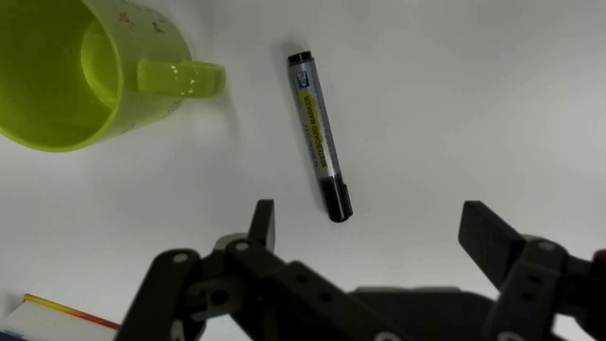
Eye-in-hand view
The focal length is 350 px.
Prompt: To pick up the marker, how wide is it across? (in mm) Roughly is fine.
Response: I'd put it at 18 mm.

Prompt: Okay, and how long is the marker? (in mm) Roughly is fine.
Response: 126 mm, roughly.

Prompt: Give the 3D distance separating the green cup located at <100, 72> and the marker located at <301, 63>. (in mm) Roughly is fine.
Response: 149 mm or so.

